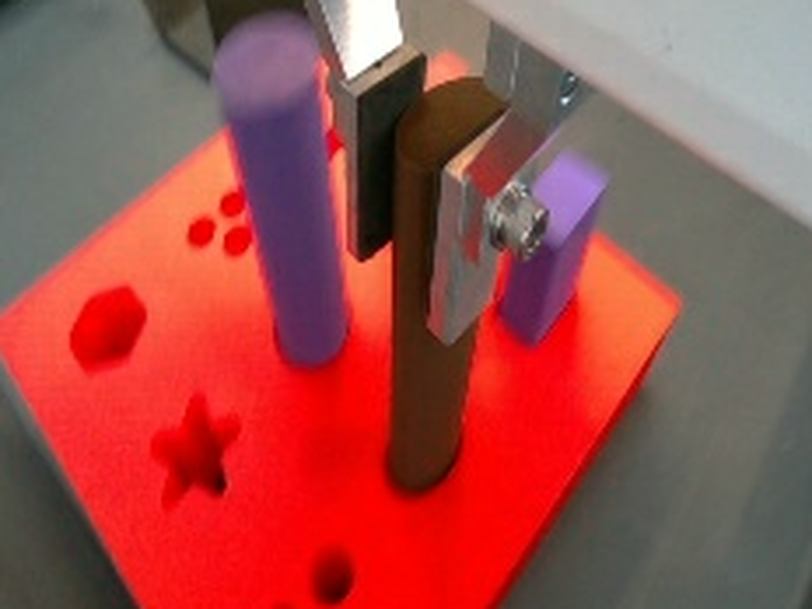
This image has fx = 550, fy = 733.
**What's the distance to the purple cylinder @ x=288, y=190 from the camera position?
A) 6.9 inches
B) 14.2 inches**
A)

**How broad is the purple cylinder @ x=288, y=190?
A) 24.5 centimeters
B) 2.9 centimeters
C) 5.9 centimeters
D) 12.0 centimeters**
B)

